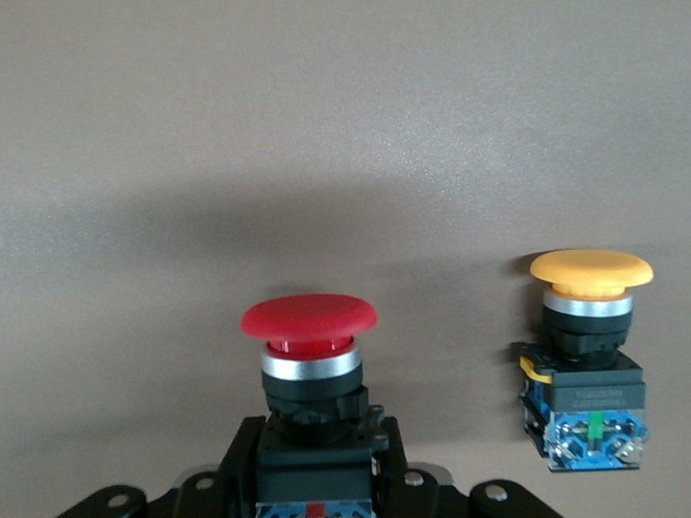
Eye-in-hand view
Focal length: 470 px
- Which of these two is further from the camera: the orange-capped button at (589, 356), the surface at (387, 463)? Return JSON.
- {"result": "orange-capped button at (589, 356)"}
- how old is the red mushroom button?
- can't tell from the photo
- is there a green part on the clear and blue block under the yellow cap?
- Yes, there's a green piece on the front of it.
- Where along the depth axis is the surface at (36, 89), counting from the camera? (Unit: centimeters) Round it. Return JSON.
- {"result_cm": 17}
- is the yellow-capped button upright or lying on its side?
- upright
